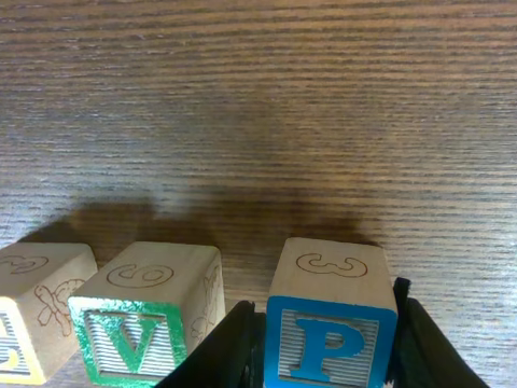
Before approaching the block seen at (331, 303), how far must I move horizontally and vertically to be lined up?
Right by 0.6cm / up by 1.7cm
I'd like the distance from the camera to the block seen at (331, 303).
a) 15.6cm
b) 7.7cm
b
